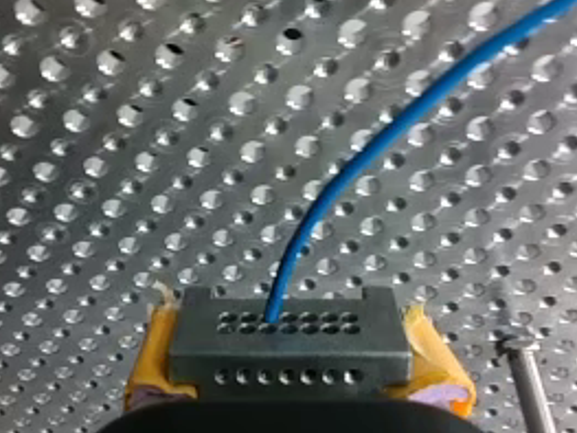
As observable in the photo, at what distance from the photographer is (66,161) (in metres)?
0.248

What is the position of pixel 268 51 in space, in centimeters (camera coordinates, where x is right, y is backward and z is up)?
(-0.6, -21.7, 5.4)

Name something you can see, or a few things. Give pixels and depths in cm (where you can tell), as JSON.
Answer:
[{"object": "dark grey connector block", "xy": [292, 339]}, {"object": "thin upright post", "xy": [534, 392], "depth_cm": 27.8}, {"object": "blue cable", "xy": [391, 137]}]

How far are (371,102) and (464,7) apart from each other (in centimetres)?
4.1

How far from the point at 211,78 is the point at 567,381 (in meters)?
0.223

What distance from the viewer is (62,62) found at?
0.223m

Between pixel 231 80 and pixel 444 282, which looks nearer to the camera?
pixel 231 80

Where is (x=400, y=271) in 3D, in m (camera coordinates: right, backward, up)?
(0.047, -0.277, -0.023)

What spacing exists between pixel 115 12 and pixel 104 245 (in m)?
0.102

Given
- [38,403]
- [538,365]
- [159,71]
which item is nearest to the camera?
[159,71]

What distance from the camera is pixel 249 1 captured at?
0.207 metres

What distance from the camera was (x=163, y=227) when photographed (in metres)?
0.267

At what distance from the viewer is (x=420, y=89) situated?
0.732 feet

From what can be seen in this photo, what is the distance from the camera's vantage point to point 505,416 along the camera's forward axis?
33.7 centimetres

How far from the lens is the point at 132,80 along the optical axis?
8.88 inches

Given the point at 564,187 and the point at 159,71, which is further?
the point at 564,187

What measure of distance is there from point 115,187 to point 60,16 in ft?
0.223

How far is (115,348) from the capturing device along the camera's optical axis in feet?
1.041
